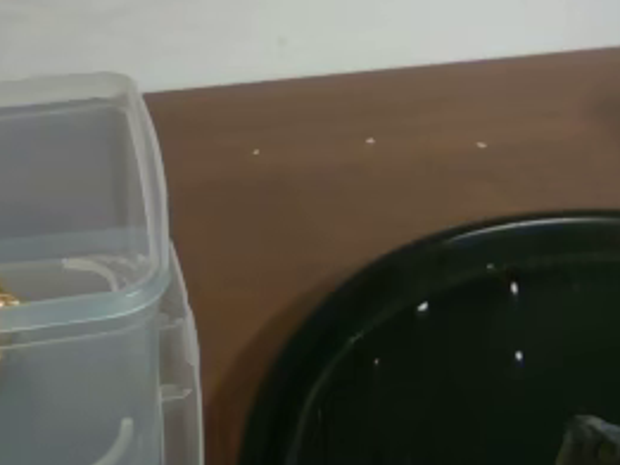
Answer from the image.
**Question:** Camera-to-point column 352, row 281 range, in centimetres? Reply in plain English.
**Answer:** In camera coordinates, point column 352, row 281 has a depth of 38.3 cm.

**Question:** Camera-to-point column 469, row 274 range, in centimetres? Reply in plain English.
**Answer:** In camera coordinates, point column 469, row 274 has a depth of 41.1 cm.

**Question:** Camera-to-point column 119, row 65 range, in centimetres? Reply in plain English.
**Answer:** In camera coordinates, point column 119, row 65 has a depth of 59.8 cm.

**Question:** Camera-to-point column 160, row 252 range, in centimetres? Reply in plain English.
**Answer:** In camera coordinates, point column 160, row 252 has a depth of 24.5 cm.

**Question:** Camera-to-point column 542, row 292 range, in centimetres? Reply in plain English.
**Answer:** In camera coordinates, point column 542, row 292 has a depth of 40.3 cm.

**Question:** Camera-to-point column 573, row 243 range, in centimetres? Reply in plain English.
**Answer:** In camera coordinates, point column 573, row 243 has a depth of 42.6 cm.

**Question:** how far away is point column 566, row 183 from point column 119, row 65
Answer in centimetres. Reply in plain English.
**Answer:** As the crow flies, point column 119, row 65 to point column 566, row 183 is 33.7 cm.

